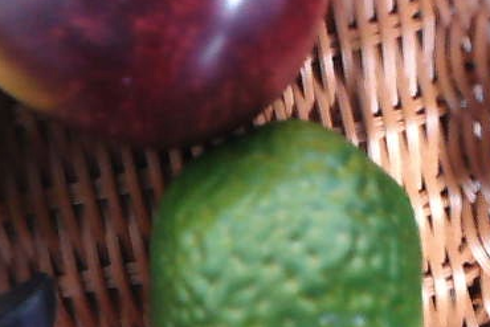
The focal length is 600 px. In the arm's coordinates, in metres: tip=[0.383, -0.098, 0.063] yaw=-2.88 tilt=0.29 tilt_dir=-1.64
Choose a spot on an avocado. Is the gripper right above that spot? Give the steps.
Avocado: pixel (290, 301)
Going straight down, the gripper lands at: (285, 286)
Error right in the image ≈ -0.001 m
Error up in the image ≈ 0.007 m, ignoring height (the point only appears below the landing spot because of the viewpoint)
Image right, in the arm's axes = (cos(yaw), sin(yaw)) = (cos(-2.88), sin(-2.88)) = (-0.966, -0.259)
Image up, in the arm's axes = (-sin(yaw), cos(yaw)) = (0.259, -0.966)
Move = error right × image right + error up × image up = -0.001 × (-0.966, -0.259) + 0.007 × (0.259, -0.966) = (0.003, -0.007) m
Goal = tip + move = (0.383, -0.098) + (0.003, -0.007) = (0.386, -0.105) m
Length of the move = √(0.003² + (-0.007)²) = 0.008 m
Lined up (within 0.02 m)? 0.008 < 0.02, so yes
